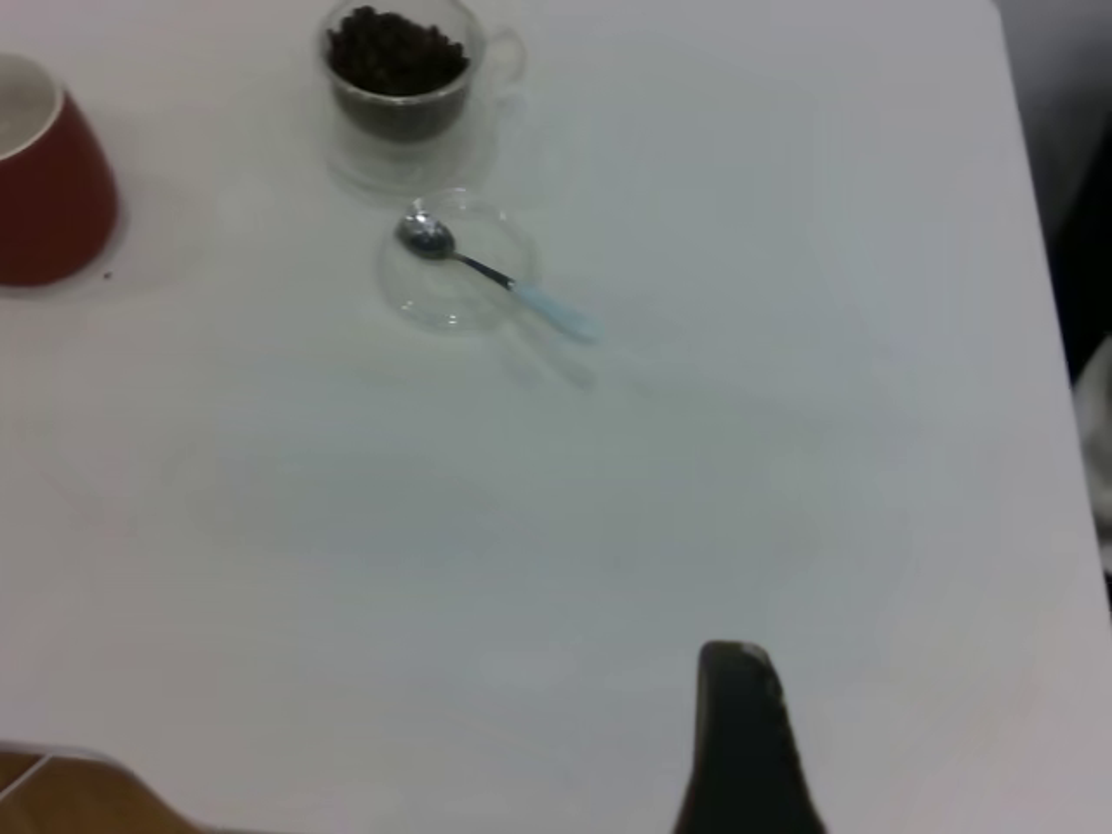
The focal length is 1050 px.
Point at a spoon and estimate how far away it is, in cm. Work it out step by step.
Location: (423, 233)
Opposite edges: (402, 221), (585, 341)
Apparent size = sqrt((585 - 402)**2 + (341 - 221)**2) = 219 px
True size ~ 12.1 cm
Depth = focal length * true size / apparent size = 1050 * 12.1 / 219 = 58.0 cm
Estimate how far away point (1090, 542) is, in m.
0.514
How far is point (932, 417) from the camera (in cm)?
54.3
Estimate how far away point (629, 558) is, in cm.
49.4
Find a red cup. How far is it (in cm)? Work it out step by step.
Location: (59, 204)
Opposite edges: (59, 84), (59, 278)
Apparent size = 278 - 84 = 194 px
True size ~ 10.0 cm
Depth = focal length * true size / apparent size = 1050 * 10.0 / 194 = 54.1 cm
